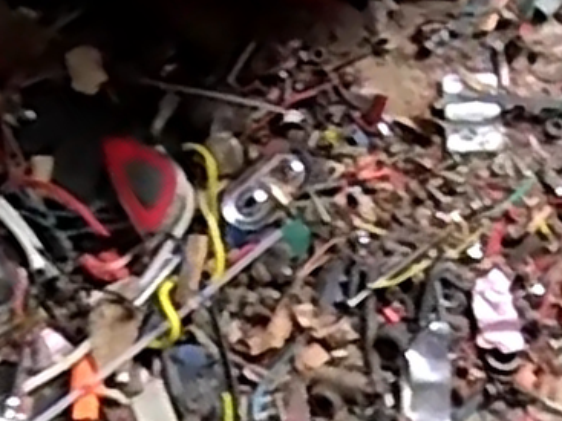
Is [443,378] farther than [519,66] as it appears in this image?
No

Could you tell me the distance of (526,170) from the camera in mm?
547

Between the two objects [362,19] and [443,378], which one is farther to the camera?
[362,19]

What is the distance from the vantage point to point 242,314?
0.533 metres

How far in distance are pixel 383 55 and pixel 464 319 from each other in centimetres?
15.5

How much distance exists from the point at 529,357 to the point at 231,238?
162 millimetres

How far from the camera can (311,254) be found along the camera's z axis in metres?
0.537

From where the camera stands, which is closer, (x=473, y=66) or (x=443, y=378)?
(x=443, y=378)

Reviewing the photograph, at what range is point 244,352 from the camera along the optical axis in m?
0.526

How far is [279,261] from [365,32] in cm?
14.0

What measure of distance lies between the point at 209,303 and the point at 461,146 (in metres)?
0.157

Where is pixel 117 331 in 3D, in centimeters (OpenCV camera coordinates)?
(-8.0, 6.0, 52.8)

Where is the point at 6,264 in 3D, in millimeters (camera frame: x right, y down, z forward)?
(-138, 27, 545)

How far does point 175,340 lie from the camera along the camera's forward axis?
0.526 metres

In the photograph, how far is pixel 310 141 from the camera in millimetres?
553

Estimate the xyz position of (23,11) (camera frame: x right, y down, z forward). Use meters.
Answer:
(-0.136, -0.106, 0.569)

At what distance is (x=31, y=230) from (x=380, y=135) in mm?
186

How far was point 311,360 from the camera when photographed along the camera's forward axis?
52.4cm

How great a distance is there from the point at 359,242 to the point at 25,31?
0.210 m

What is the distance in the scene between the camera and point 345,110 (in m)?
0.565

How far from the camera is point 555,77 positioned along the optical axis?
56.2cm
